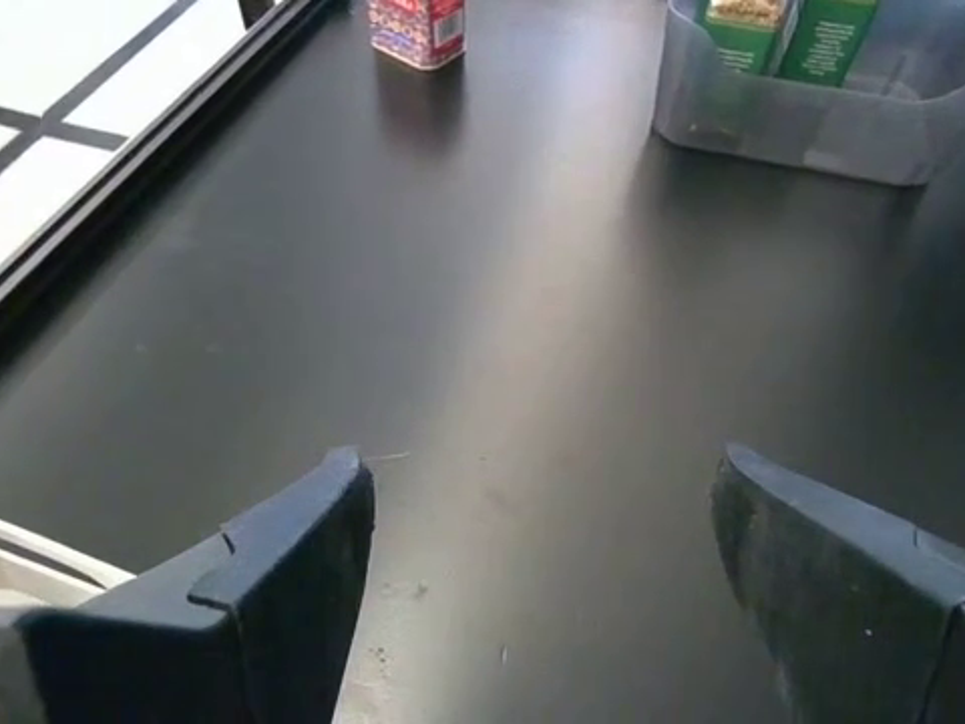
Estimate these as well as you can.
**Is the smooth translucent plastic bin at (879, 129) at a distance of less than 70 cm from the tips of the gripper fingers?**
yep

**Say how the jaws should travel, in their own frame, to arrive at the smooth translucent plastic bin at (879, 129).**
22.6 cm to the right, 5.9 cm up and 31.4 cm forward

